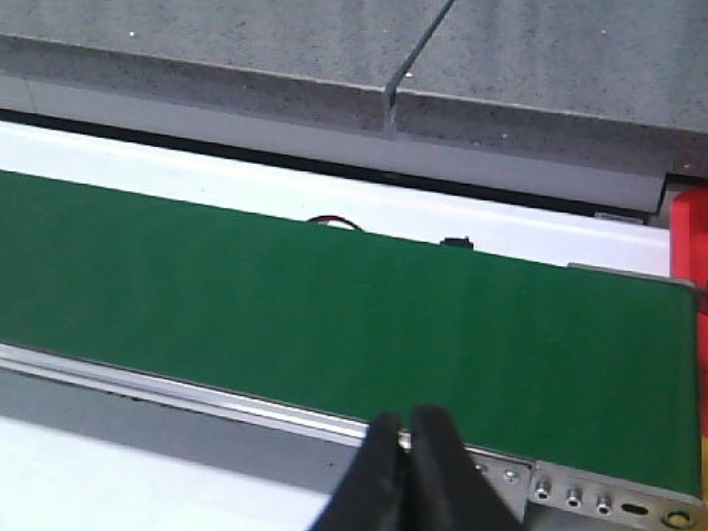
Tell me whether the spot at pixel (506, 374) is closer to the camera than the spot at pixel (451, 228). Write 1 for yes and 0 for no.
1
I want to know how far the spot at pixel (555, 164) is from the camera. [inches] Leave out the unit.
23.7
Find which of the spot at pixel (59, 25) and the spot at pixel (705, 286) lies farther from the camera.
spot at pixel (59, 25)
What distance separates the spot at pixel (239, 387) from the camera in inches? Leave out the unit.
15.7
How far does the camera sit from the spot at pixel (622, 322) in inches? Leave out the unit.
16.6
